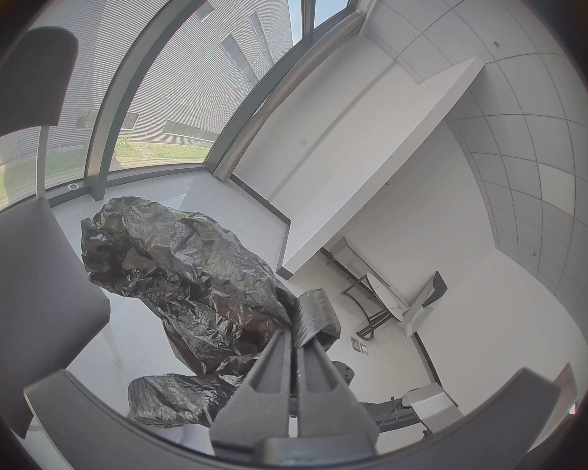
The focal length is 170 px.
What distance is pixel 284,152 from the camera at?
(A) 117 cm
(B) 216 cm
(B)
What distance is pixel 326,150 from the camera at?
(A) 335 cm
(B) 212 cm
(B)
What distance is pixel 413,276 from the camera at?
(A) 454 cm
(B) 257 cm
(B)
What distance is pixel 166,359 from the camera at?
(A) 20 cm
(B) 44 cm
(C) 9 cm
(B)
